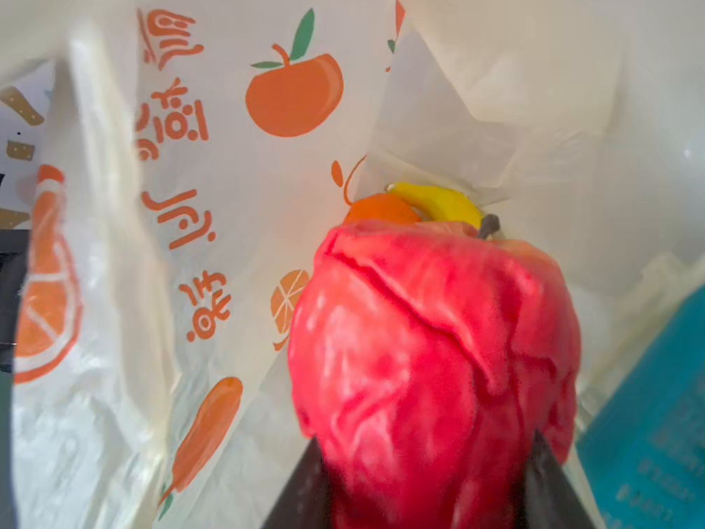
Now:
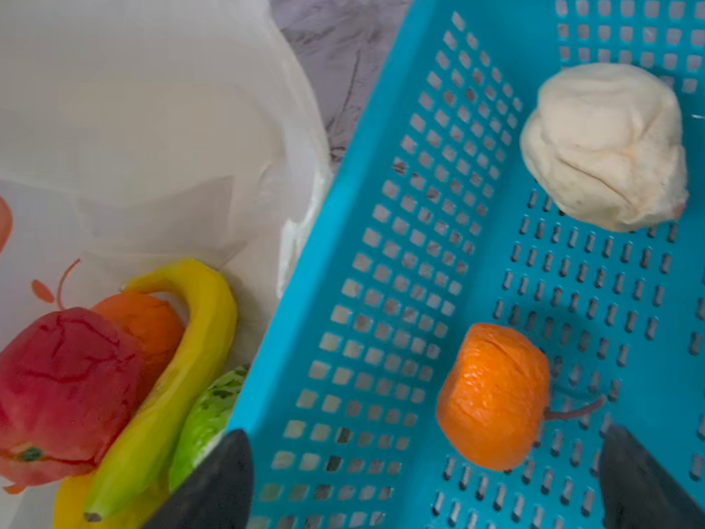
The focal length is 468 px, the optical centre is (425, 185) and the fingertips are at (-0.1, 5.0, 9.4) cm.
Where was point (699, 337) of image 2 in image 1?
out of view
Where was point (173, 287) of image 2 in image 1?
[431, 208]
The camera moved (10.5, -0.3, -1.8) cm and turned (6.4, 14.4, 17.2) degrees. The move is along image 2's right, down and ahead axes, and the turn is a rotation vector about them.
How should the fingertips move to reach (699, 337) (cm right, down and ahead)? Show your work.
Match in image 1: out of view, so can't triangulate
Depth by eye ≈ 21.2 cm
Right of the camera ≈ 12.4 cm
Down from the camera ≈ 6.5 cm
From the fingertips = (right, down, depth) − fingertips = (12.4, 6.5, 21.2) − (-0.1, 5.0, 9.4) = (12.5, 1.5, 11.8) cm
Between the fingers? no
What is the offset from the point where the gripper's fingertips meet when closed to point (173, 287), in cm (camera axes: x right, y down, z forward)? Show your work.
Match in image 1: (431, 208)
Lens distortion: small
Corrected for the turn = (431, 208) rotated by (-6.4, -14.4, -17.2) degrees = (327, 277)
Shift in x = 327 − 173 = 154 px
Pixels from centre = 327 − 425 = -98 px
Depth = (focal length × move right − pixels from centre × move ahead) / shift = (468 × 10.5 − (-98) × (-1.8)) / 154 = (4914 − 176.4) / 154 = 4737.6 / 154 = 30.8 cm
Right of the camera ≈ -16.7 cm
Down from the camera ≈ 6.3 cm
From the fingertips = (right, down, depth) − fingertips = (-16.7, 6.3, 30.8) − (-0.1, 5.0, 9.4) = (-16.6, 1.3, 21.4) cm
Between the fingers? no
